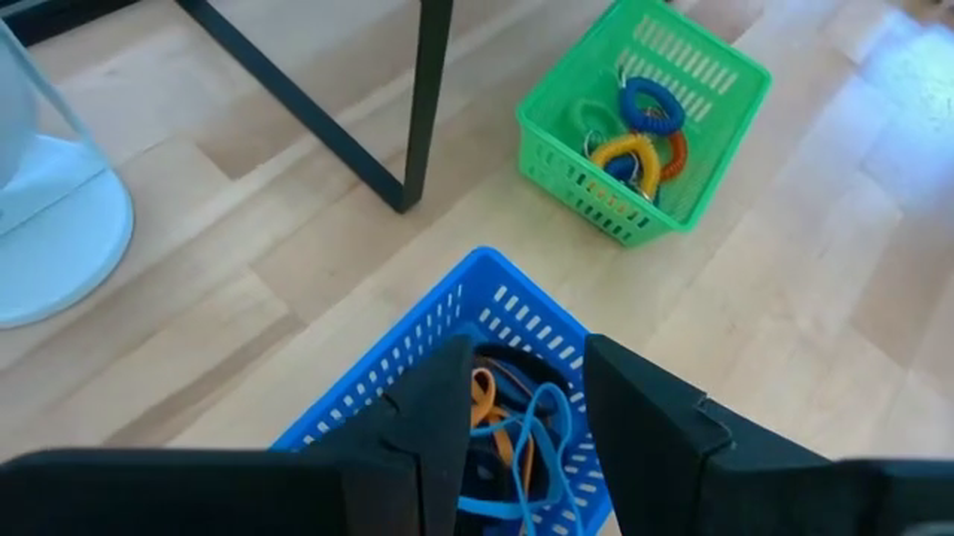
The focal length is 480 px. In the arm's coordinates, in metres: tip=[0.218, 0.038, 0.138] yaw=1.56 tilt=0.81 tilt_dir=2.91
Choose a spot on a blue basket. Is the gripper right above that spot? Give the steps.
Blue basket: pixel (488, 304)
Where the gripper would land: (436, 433)
Gap right in the picture ≈ 0.019 m
Gap up in the picture ≈ 0.060 m
Picture right, in the arm's axes = (cos(yaw), sin(yaw)) = (cos(1.56), sin(1.56)) = (0.011, 1.000)
Picture up, in the arm's axes = (-sin(yaw), cos(yaw)) = (-1.000, 0.011)
Move = gap right × picture right + gap up × picture up = 0.019 × (0.011, 1.000) + 0.060 × (-1.000, 0.011) = (-0.060, 0.020) m
New position = tip + move = (0.218, 0.038) + (-0.060, 0.020) = (0.158, 0.058) m
Distance to move = √((-0.060)² + 0.020²) = 0.063 m
Lined up (within 0.02 m)? 0.063 ≥ 0.02, so no
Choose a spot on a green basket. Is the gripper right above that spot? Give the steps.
Green basket: pixel (644, 39)
Where the gripper would land: (436, 433)
Gap right in the picture ≈ 0.129 m
Gap up in the picture ≈ 0.260 m
Picture right, in the arm's axes = (cos(yaw), sin(yaw)) = (cos(1.56), sin(1.56)) = (0.011, 1.000)
Picture up, in the arm's axes = (-sin(yaw), cos(yaw)) = (-1.000, 0.011)
Move = gap right × picture right + gap up × picture up = 0.129 × (0.011, 1.000) + 0.260 × (-1.000, 0.011) = (-0.259, 0.132) m
New position = tip + move = (0.218, 0.038) + (-0.259, 0.132) = (-0.041, 0.170) m
Distance to move = √((-0.259)² + 0.132²) = 0.291 m
Lined up (within 0.02 m)? 0.291 ≥ 0.02, so no
